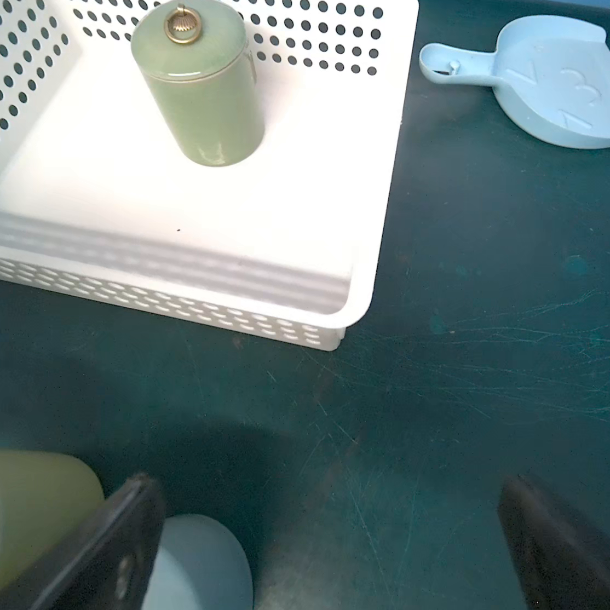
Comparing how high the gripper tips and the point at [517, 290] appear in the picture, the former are lower.
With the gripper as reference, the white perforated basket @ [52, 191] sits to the left.
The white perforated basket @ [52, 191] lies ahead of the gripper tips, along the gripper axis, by 25.1 centimeters.
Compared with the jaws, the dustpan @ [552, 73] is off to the right.
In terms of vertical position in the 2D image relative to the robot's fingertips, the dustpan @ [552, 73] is further up.
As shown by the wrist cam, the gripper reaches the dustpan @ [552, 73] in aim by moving up.
